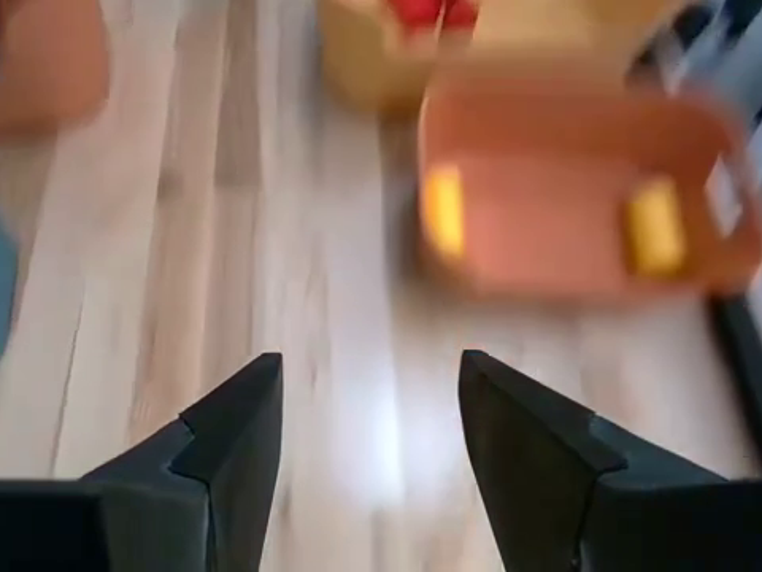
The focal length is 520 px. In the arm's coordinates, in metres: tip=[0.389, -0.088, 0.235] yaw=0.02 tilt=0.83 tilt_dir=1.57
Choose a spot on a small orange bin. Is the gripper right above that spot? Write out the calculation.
Small orange bin: pixel (553, 140)
Where the gripper would land: (326, 490)
Error right in the image ≈ 0.171 m
Error up in the image ≈ 0.245 m
Image right, in the arm's axes = (cos(yaw), sin(yaw)) = (cos(0.02), sin(0.02)) = (1.000, 0.020)
Image up, in the arm's axes = (-sin(yaw), cos(yaw)) = (-0.020, 1.000)
Move = error right * image right + error up * image up = 0.171 * (1.000, 0.020) + 0.245 * (-0.020, 1.000) = (0.166, 0.248) m
Target = tip + move = (0.389, -0.088) + (0.166, 0.248) = (0.555, 0.160) m
Length of the move = sqrt(0.166^2 + 0.248^2) = 0.298 m
Lined up (within 0.02 m)? 0.298 >= 0.02, so no
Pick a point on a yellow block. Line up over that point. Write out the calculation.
Yellow block: pixel (654, 229)
Where the gripper would land: (326, 490)
Error right in the image ≈ 0.227 m
Error up in the image ≈ 0.165 m
Image right, in the arm's axes = (cos(yaw), sin(yaw)) = (cos(0.02), sin(0.02)) = (1.000, 0.020)
Image up, in the arm's axes = (-sin(yaw), cos(yaw)) = (-0.020, 1.000)
Move = error right * image right + error up * image up = 0.227 * (1.000, 0.020) + 0.165 * (-0.020, 1.000) = (0.224, 0.170) m
Target = tip + move = (0.389, -0.088) + (0.224, 0.170) = (0.613, 0.082) m
Length of the move = sqrt(0.224^2 + 0.170^2) = 0.281 m
Lined up before the move (within 0.02 m)? 0.281 >= 0.02, so no
